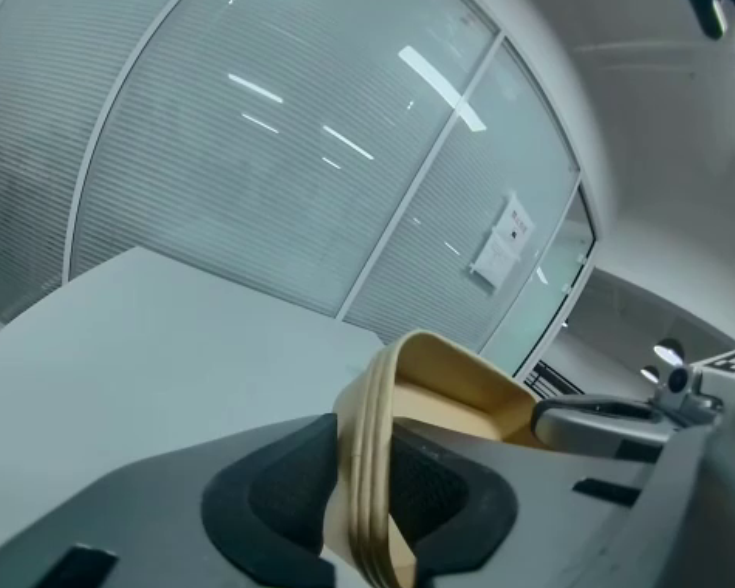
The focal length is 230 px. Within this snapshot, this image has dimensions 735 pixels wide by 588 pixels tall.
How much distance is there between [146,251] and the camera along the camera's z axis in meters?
0.563

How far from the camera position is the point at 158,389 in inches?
10.32

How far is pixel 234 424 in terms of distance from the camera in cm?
29.8

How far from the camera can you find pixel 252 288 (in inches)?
30.64

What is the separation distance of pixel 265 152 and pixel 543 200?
1476mm

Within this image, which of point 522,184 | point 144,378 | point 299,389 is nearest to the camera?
point 144,378

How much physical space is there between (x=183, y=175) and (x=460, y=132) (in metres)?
1.035

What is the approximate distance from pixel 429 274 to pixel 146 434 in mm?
1075

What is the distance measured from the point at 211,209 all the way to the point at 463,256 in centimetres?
107.1

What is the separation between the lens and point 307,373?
0.526 metres

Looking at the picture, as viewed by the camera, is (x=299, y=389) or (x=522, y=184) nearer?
(x=299, y=389)

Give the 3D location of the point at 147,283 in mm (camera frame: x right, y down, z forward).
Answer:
(-552, -32, 448)

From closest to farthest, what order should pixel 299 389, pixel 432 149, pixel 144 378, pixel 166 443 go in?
pixel 166 443
pixel 144 378
pixel 299 389
pixel 432 149

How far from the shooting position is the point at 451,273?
111.6 centimetres

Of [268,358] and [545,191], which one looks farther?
[545,191]

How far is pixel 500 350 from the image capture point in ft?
5.322

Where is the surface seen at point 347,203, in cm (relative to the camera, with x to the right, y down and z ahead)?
(-6.8, -32.2, 80.0)

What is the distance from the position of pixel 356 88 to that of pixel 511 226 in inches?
39.28

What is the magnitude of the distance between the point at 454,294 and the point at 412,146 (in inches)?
28.77

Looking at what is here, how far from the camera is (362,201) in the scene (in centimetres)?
81.9

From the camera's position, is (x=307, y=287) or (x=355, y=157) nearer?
(x=355, y=157)

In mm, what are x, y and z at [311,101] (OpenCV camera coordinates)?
(-165, -618, 616)

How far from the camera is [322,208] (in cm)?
77.3
